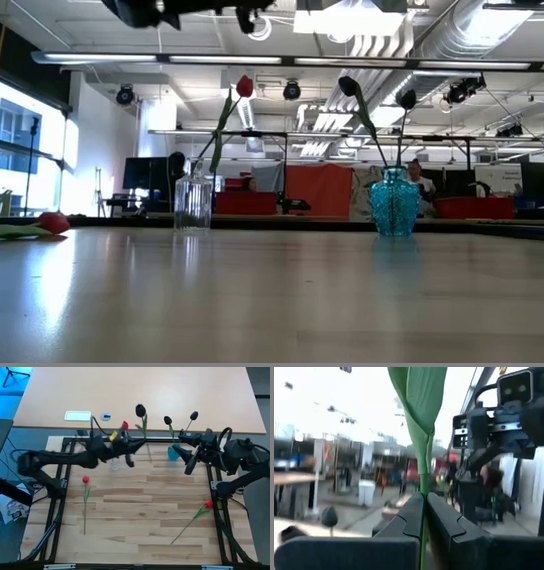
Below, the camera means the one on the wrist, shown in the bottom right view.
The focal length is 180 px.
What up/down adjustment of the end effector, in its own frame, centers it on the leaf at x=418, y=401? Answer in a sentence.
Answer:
Offset is 2.2 inches up.
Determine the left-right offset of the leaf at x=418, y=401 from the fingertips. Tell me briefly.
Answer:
0.2 inches to the left, roughly.
